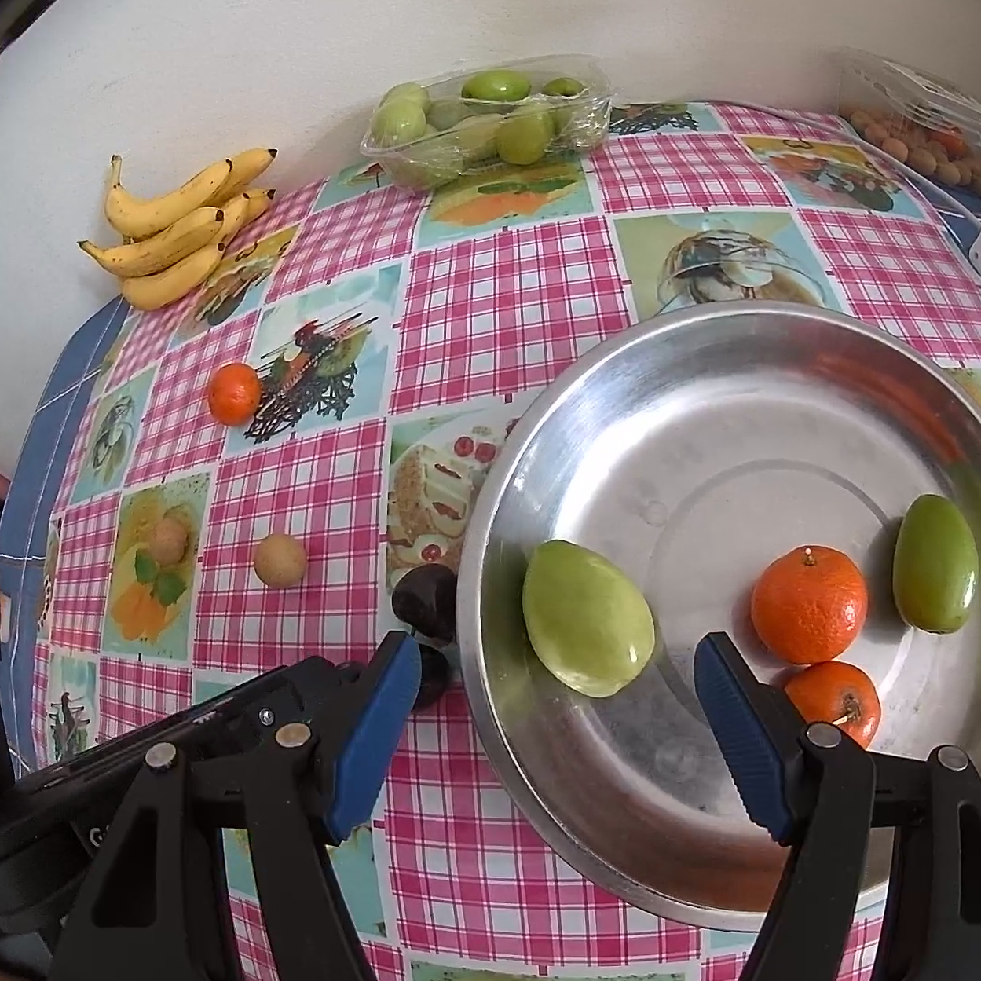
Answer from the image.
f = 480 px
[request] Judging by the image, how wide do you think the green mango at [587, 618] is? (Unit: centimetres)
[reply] 5.2 centimetres
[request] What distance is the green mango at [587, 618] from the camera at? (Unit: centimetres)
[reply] 14.5 centimetres
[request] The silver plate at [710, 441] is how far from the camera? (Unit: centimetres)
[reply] 19.3 centimetres
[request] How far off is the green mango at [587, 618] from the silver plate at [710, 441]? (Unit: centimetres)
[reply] 9.6 centimetres
